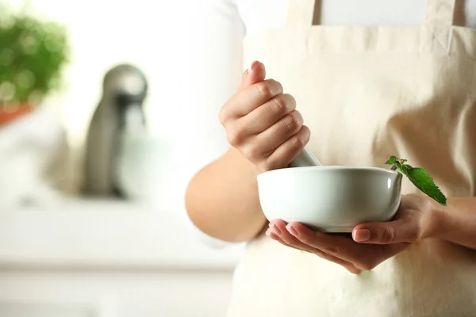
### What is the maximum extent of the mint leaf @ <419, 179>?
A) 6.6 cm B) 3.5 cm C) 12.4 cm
A)

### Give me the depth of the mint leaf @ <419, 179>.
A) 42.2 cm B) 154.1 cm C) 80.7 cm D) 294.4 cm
C)

